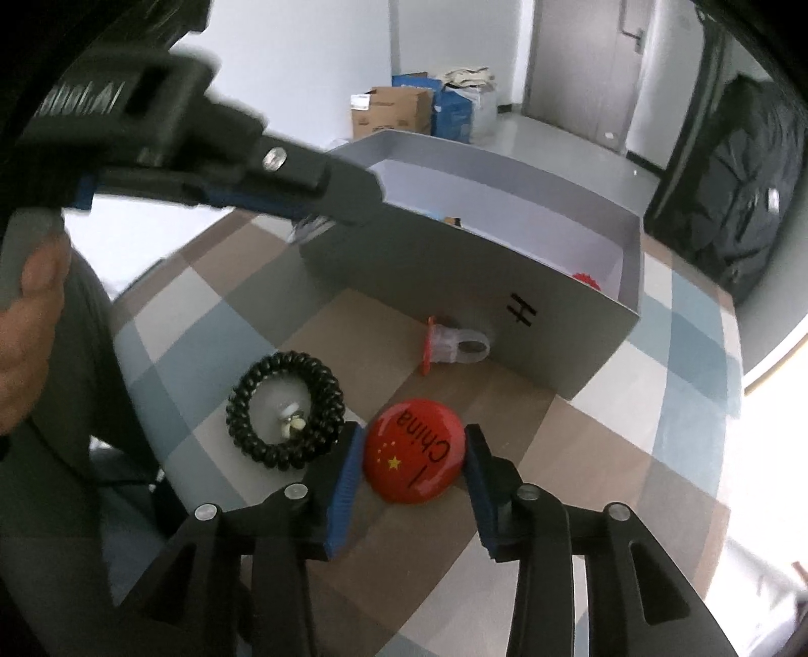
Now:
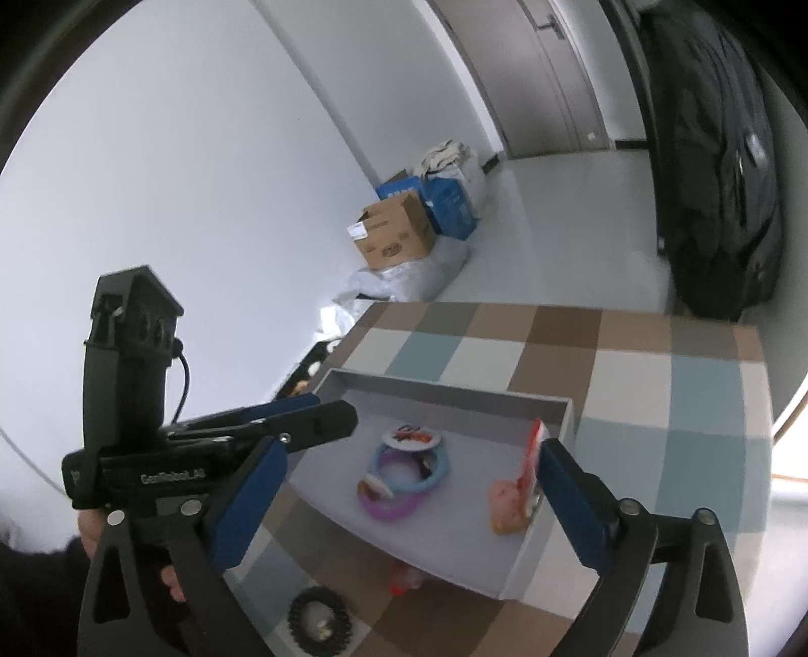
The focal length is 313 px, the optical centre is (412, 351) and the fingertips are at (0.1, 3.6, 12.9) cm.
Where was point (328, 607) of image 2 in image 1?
[305, 385]
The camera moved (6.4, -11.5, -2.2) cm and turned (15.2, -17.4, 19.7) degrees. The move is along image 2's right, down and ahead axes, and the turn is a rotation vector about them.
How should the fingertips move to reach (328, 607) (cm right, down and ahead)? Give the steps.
In image 1: (305, 385)
Lens distortion: too large to triangulate
Depth by eye ≈ 15.5 cm
Right of the camera ≈ -5.8 cm
Down from the camera ≈ 17.7 cm
From the fingertips = (right, down, depth) − fingertips = (-5.8, 17.7, 15.5) − (0.1, 3.6, 12.9) = (-5.9, 14.1, 2.6) cm
Between the fingers? no
